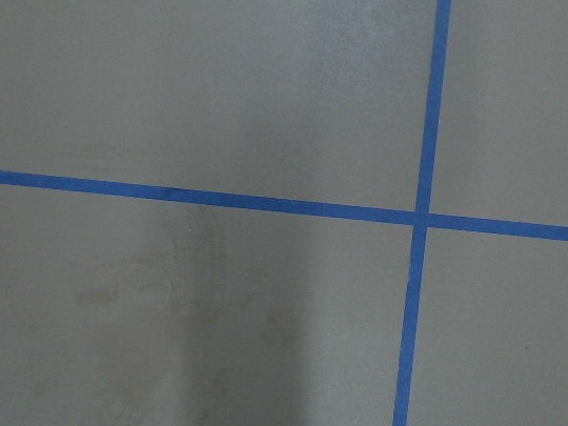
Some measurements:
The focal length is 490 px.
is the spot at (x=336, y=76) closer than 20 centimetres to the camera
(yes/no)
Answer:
No.
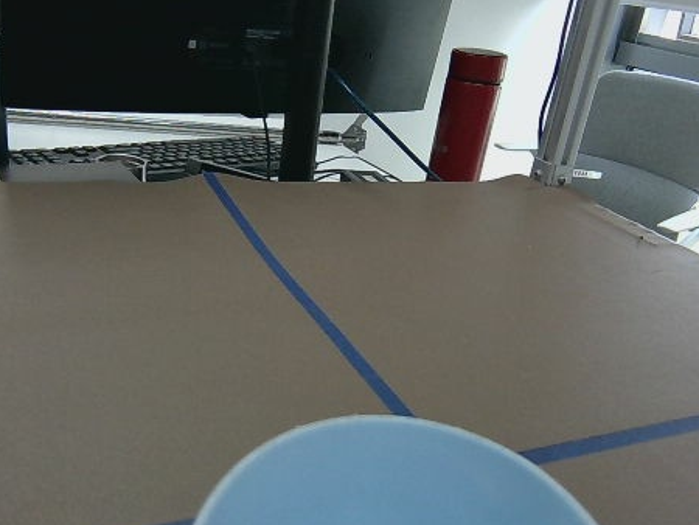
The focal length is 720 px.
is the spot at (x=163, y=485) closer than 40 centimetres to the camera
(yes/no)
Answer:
Yes.
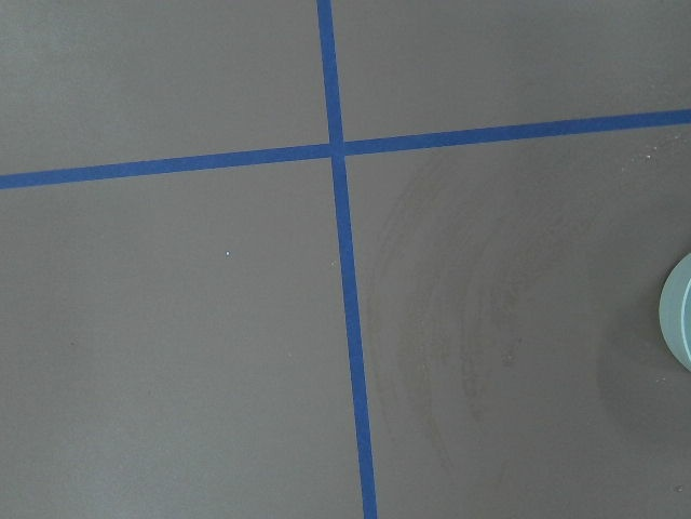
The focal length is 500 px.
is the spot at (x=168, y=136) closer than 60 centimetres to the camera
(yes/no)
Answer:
Yes.
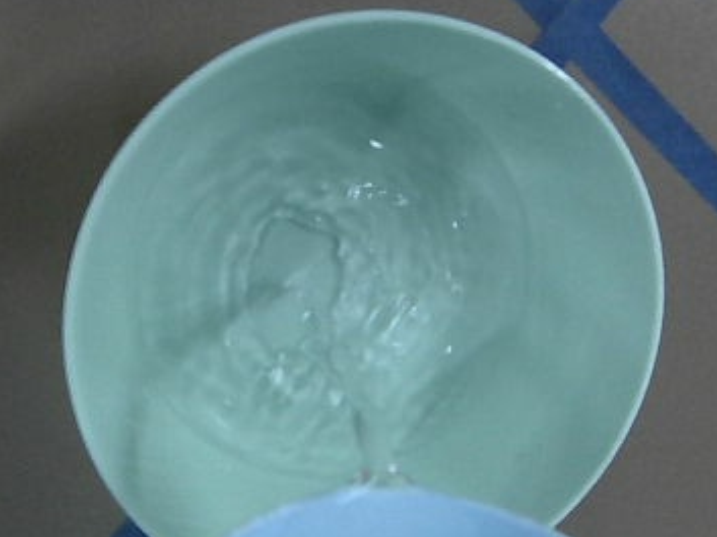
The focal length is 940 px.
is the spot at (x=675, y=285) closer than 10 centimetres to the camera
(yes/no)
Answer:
No.
